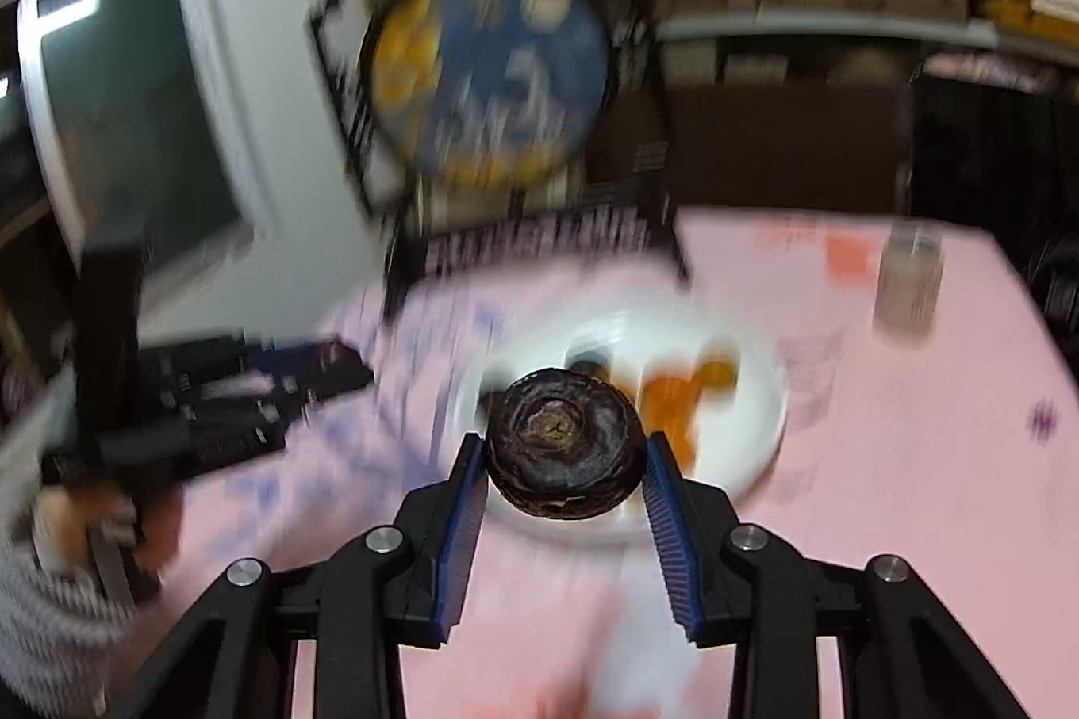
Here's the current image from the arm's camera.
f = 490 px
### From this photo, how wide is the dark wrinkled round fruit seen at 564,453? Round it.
4 cm.

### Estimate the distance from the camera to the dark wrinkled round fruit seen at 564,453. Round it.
11 cm.

